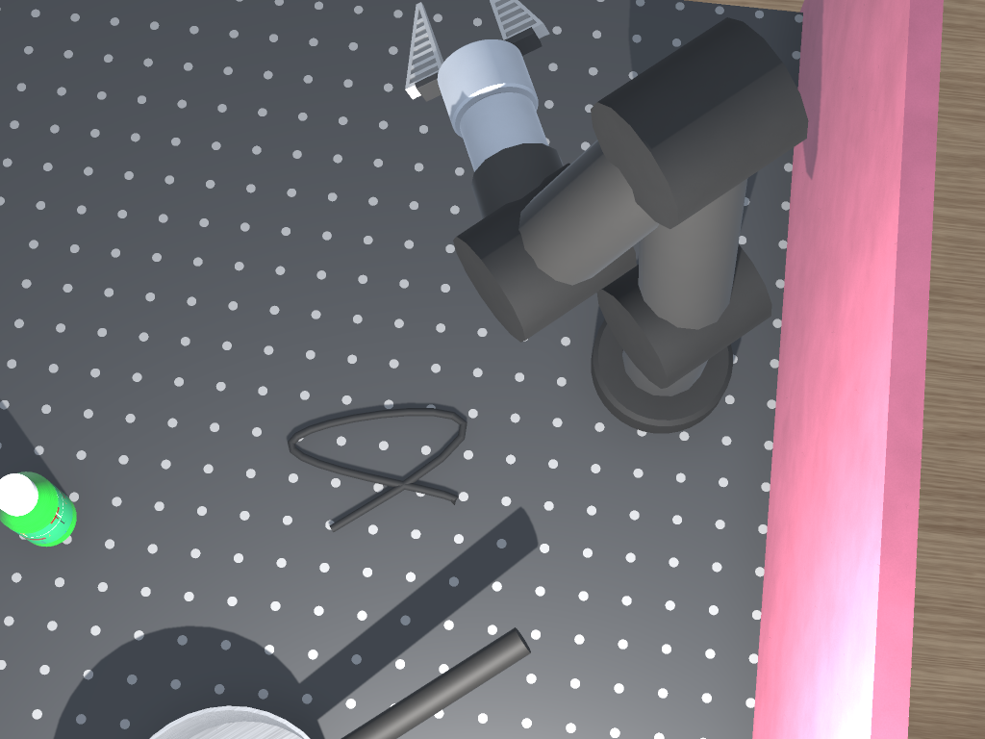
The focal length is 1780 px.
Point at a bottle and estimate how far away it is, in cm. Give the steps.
Location: (36, 509)
Edges: (17, 533), (51, 483)
Apparent size = √((51 - 17)² + (533 - 483)²) = 60 px
True size ≈ 4.5 cm
Distance = focal length × true size / apparent size = 1780 × 4.5 / 60 = 133.5 cm
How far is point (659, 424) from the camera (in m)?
1.42
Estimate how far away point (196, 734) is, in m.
1.39
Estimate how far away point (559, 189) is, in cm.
113.6
